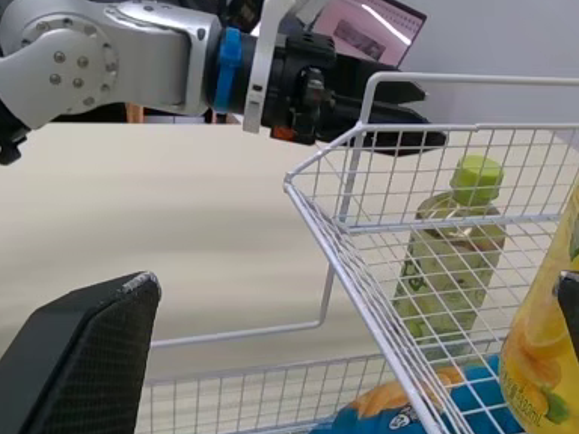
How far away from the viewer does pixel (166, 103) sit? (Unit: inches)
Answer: 13.4 inches
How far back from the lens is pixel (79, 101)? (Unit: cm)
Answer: 32.1 centimeters
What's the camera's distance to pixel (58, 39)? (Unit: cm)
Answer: 30.0 centimeters
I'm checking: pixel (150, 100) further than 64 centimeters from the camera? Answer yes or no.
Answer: no
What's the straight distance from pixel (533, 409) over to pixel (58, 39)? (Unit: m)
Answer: 0.270 meters
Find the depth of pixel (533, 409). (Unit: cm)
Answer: 17.8 centimeters
